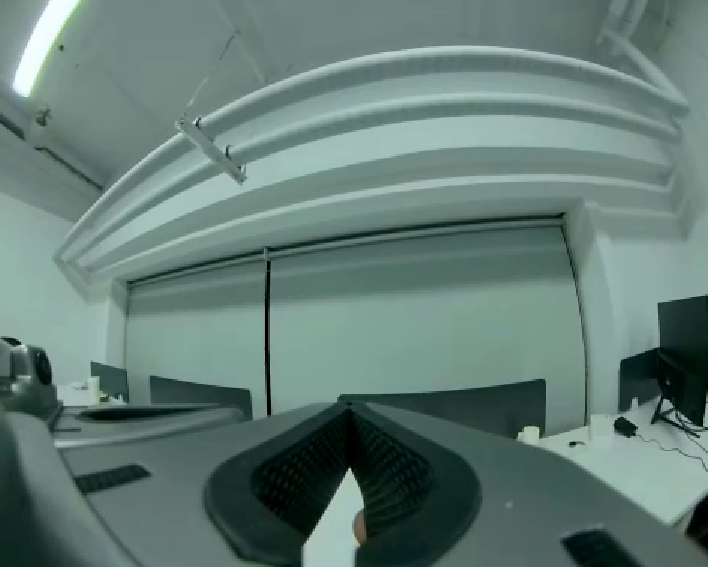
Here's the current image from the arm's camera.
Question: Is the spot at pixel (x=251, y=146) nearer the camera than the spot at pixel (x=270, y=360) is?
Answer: Yes

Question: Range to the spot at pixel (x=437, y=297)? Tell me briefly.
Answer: Roughly 1.078 m from the viewpoint.

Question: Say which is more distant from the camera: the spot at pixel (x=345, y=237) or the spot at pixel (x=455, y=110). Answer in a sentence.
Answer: The more distant is the spot at pixel (x=345, y=237).

